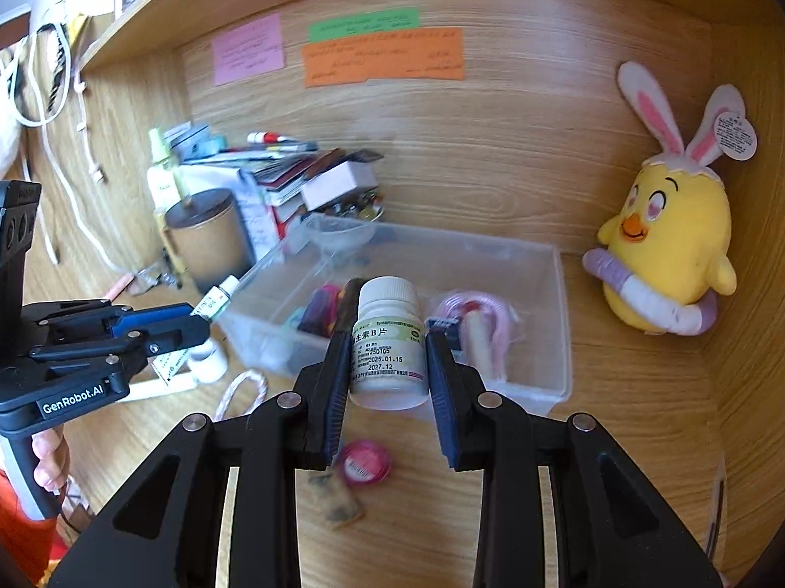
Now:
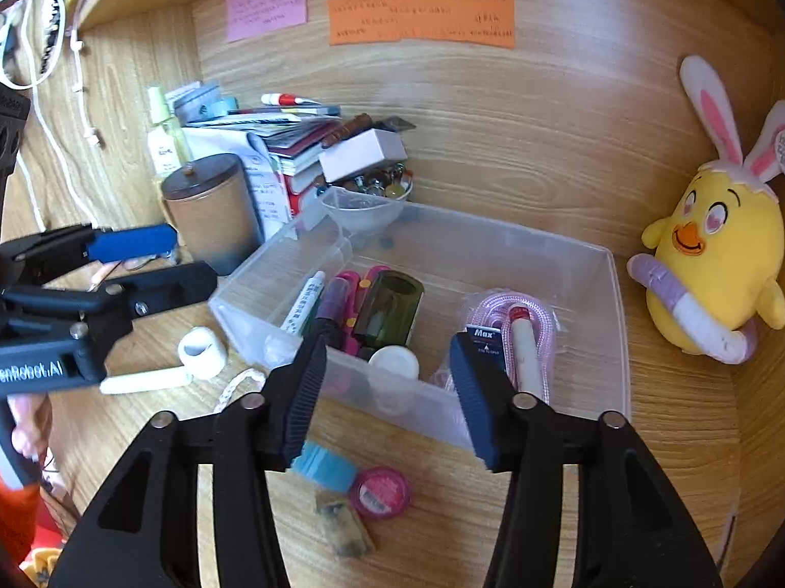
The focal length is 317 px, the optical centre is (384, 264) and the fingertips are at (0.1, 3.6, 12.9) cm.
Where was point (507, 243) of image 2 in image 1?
[467, 251]
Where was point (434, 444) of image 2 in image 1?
[411, 423]
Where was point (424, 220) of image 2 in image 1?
[395, 237]
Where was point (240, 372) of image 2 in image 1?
[240, 373]
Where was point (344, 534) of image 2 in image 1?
[333, 500]
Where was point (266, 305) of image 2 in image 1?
[261, 317]
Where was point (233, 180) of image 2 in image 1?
[227, 212]
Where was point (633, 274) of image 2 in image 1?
[587, 267]
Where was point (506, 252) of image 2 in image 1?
[467, 258]
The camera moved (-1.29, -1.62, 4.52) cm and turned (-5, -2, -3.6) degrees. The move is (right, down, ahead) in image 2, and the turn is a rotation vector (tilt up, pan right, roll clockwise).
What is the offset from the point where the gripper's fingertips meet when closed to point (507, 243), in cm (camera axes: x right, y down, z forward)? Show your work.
In image 1: (467, 251)
Lens distortion: too large to triangulate
Depth by eye ≈ 24.4 cm
Right of the camera ≈ 10.0 cm
Down from the camera ≈ -1.7 cm
From the fingertips = (right, down, depth) − fingertips = (10.0, -1.7, 24.4) − (0.1, 3.6, 12.9) = (9.9, -5.3, 11.5) cm
Is that point where the fingertips would close? no
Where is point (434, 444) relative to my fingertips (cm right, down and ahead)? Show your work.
In image 1: (411, 423)
Lens distortion: too large to triangulate
Depth by eye ≈ 18.1 cm
Right of the camera ≈ 3.2 cm
Down from the camera ≈ 11.8 cm
From the fingertips = (right, down, depth) − fingertips = (3.2, 11.8, 18.1) − (0.1, 3.6, 12.9) = (3.1, 8.2, 5.2) cm
Is that point where the fingertips would close? no
